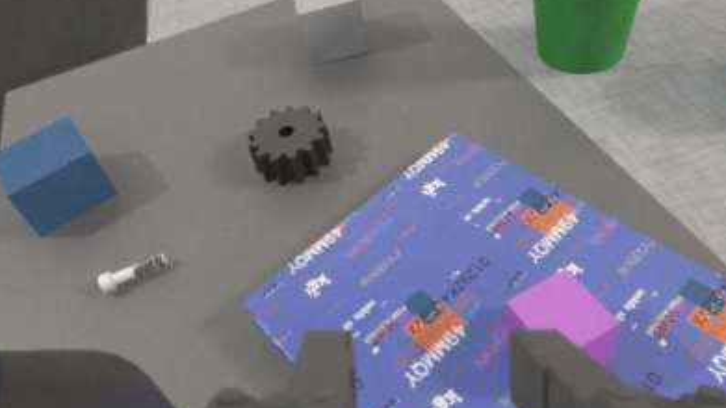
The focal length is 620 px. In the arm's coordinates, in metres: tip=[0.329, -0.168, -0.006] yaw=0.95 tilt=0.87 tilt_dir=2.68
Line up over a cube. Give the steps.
Cube: pixel (565, 314)
Going straight down, the gripper lands: below the image
Offset right in the image ≈ 0.043 m
Offset up in the image ≈ 0.037 m
Image right, in the arm's axes = (cos(yaw), sin(yaw)) = (cos(0.95), sin(0.95)) = (0.582, 0.813)
Image up, in the arm's axes = (-sin(yaw), cos(yaw)) = (-0.813, 0.582)
Move = offset right × image right + offset up × image up = 0.043 × (0.582, 0.813) + 0.037 × (-0.813, 0.582) = (-0.005, 0.056) m
Target = tip + move = (0.329, -0.168) + (-0.005, 0.056) = (0.324, -0.112) m
Length of the move = √((-0.005)² + 0.056²) = 0.056 m
Lined up before the move (within 0.02 m)? 0.056 ≥ 0.02, so no
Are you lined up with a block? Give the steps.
Block: pixel (52, 177)
Going straight down, the gripper lands: below the image
Offset right in the image ≈ -0.177 m
Offset up in the image ≈ 0.149 m
Image right, in the arm's axes = (cos(yaw), sin(yaw)) = (cos(0.95), sin(0.95)) = (0.582, 0.813)
Image up, in the arm's axes = (-sin(yaw), cos(yaw)) = (-0.813, 0.582)
Move = offset right × image right + offset up × image up = -0.177 × (0.582, 0.813) + 0.149 × (-0.813, 0.582) = (-0.224, -0.057) m
Target = tip + move = (0.329, -0.168) + (-0.224, -0.057) = (0.105, -0.225) m
Length of the move = √((-0.224)² + (-0.057)²) = 0.231 m
Lined up (within 0.02 m)? 0.231 ≥ 0.02, so no
